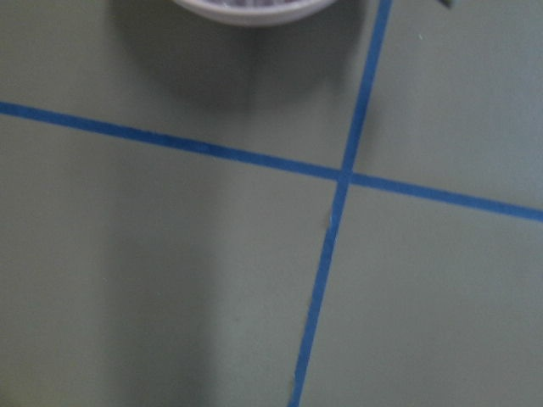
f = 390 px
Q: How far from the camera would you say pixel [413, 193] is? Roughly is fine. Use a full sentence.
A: The depth of pixel [413, 193] is 307 mm.
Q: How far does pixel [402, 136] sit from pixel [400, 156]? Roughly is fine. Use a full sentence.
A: The vector from pixel [400, 156] to pixel [402, 136] has a length of 15 mm.
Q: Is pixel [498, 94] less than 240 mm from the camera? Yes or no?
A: no
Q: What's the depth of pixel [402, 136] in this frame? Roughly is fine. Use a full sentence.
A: Measured from the camera, pixel [402, 136] is 300 mm away.
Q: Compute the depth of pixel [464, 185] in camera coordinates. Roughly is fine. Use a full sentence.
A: From where the picture was taken, pixel [464, 185] is about 308 mm away.
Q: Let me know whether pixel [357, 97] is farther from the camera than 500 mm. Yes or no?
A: no
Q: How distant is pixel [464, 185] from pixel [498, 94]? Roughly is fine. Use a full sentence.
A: Between pixel [498, 94] and pixel [464, 185], the distance is 73 mm.
